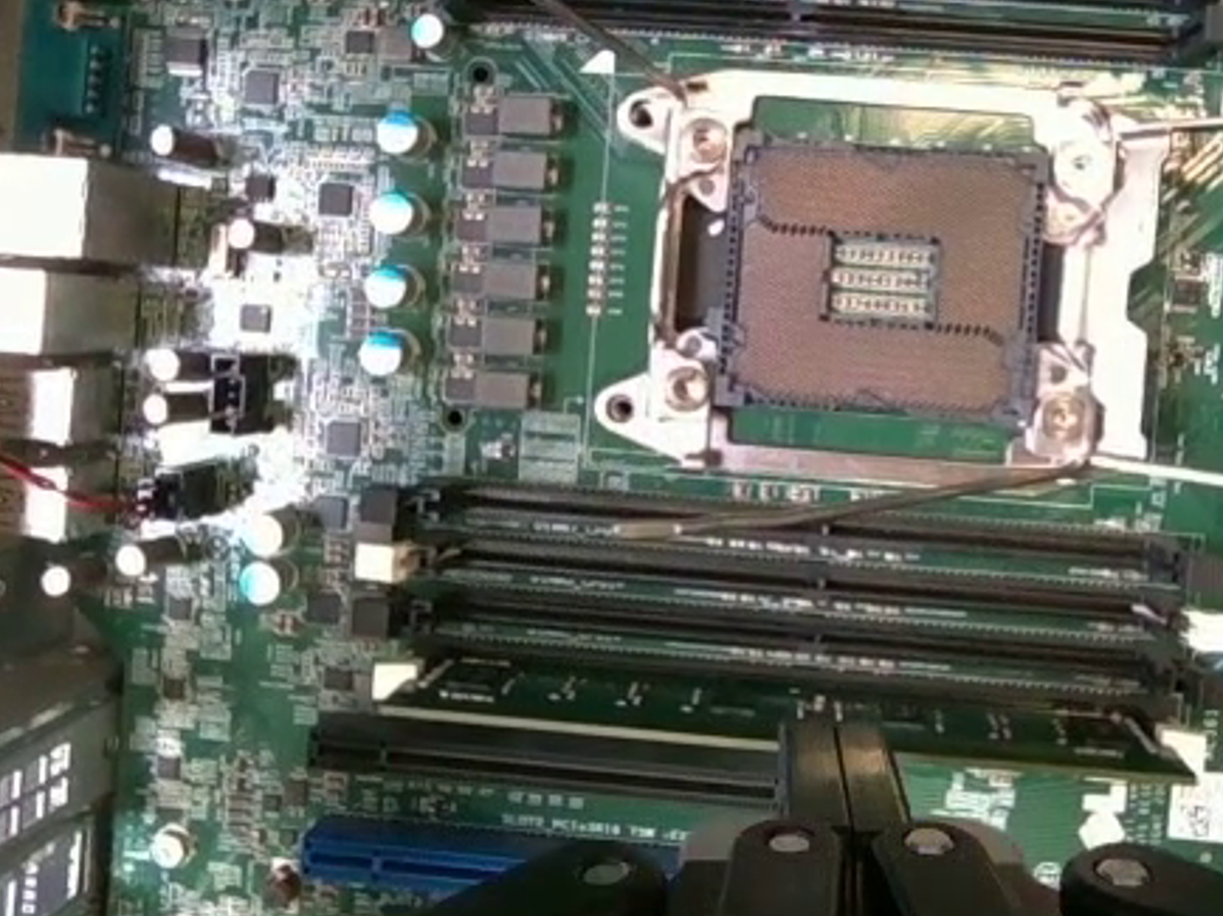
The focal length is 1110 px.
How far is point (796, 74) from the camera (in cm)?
21.1
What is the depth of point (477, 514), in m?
0.213
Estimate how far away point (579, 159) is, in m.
0.214
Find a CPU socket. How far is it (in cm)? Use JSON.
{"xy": [849, 277], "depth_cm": 21.1}
